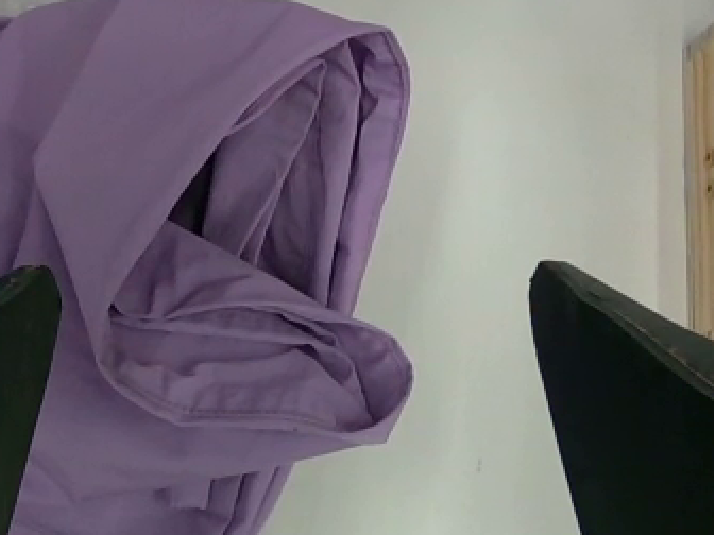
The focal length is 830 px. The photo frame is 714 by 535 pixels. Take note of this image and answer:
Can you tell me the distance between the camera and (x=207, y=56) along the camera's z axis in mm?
275

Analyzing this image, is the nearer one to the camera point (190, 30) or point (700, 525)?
point (700, 525)

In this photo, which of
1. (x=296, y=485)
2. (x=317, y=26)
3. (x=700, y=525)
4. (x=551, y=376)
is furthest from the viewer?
(x=296, y=485)

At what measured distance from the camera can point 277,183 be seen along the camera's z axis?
12.21 inches

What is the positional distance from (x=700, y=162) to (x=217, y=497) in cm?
40.3

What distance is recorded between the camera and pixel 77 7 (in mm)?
320

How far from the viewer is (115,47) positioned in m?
0.286

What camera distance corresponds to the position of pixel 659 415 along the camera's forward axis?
0.333ft

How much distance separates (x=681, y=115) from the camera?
0.591 meters

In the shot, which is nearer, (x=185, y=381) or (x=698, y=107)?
(x=185, y=381)

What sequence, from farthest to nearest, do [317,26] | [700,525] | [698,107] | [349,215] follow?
[698,107]
[349,215]
[317,26]
[700,525]

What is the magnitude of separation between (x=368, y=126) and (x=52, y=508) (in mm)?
184

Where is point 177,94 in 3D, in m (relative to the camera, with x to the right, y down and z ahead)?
(-0.060, -0.058, 0.270)

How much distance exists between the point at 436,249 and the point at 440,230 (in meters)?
0.013

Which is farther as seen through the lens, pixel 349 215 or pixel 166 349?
pixel 349 215

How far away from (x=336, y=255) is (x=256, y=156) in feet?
0.162

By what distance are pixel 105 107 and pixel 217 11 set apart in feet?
0.172

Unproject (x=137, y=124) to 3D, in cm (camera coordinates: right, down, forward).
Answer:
(-7.3, -4.8, 26.8)

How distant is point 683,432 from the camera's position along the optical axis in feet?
0.316

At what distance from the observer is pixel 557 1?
59.8 cm

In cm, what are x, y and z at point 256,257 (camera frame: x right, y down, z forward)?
(-3.8, -0.4, 31.2)

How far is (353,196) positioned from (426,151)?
0.766ft

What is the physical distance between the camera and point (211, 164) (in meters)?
0.321
